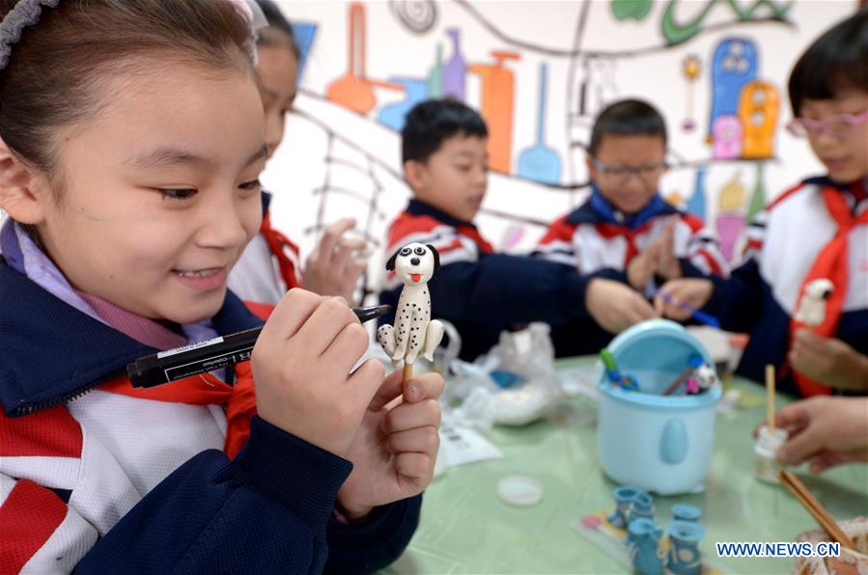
how far away is point (88,196) from the camera in this shot
Use mm.
About 375mm
depth from camera for the black marker pen
Use mm.
About 362mm
Give me the range from the camera to point (126,222). Use mm.
About 373mm
